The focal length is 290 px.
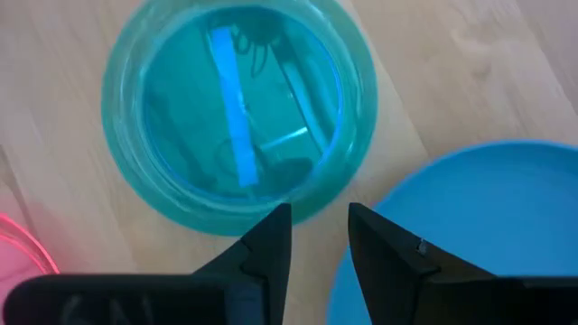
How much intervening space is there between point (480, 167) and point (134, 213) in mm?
206

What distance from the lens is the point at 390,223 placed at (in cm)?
8.7

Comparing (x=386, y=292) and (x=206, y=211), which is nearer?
(x=386, y=292)

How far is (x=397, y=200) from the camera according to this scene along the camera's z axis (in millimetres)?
168

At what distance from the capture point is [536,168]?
166mm

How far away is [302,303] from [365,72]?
14.4cm

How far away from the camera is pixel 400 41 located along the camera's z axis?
0.599 feet

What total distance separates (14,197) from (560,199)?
0.32 meters

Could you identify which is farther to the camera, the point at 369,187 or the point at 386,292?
the point at 369,187

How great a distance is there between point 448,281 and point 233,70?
6.46 inches

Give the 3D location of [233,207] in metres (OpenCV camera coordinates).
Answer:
(-0.033, 0.025, 0.173)

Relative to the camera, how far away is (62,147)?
0.586 ft

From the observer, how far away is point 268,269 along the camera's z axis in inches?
2.39

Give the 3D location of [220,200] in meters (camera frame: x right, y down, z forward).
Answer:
(-0.041, 0.021, 0.174)

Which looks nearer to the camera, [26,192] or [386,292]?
[386,292]

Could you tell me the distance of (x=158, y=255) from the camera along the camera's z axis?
17.4 cm

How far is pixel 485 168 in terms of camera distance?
16.8cm
